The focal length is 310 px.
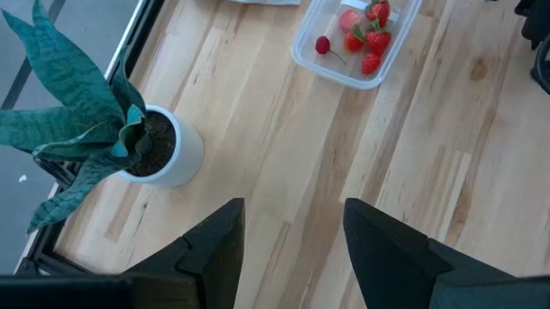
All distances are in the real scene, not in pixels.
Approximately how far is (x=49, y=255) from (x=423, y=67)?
58.9cm

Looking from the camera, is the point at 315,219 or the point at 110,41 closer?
the point at 315,219

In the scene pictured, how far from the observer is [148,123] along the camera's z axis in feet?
1.272

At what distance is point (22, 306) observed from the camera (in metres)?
0.034

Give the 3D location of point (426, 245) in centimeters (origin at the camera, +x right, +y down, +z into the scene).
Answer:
(3.5, 2.1, 7.1)

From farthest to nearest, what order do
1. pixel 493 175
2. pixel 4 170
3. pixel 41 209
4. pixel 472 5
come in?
1. pixel 4 170
2. pixel 472 5
3. pixel 493 175
4. pixel 41 209

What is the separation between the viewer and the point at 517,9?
34.9 cm

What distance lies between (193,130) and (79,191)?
7.07 inches

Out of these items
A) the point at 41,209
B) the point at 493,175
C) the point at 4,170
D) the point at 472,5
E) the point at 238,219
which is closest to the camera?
the point at 238,219

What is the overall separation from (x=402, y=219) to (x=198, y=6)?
433 millimetres

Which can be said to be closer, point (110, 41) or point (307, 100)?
point (307, 100)

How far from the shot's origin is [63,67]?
0.934ft

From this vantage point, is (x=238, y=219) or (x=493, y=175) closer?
(x=238, y=219)

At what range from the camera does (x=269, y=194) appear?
41.4 cm

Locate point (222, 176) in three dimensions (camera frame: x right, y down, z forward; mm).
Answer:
(-74, 31, 429)

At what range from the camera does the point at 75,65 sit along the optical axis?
286 mm

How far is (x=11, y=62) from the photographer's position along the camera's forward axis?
160.8 cm

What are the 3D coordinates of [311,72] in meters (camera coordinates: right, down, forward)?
(0.052, -0.115, 0.436)

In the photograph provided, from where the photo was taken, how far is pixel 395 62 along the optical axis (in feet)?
1.378

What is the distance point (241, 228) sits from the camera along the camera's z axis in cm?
9.3

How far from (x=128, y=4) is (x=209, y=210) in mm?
1508

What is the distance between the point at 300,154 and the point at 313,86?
0.319 ft

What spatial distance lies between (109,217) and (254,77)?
294mm
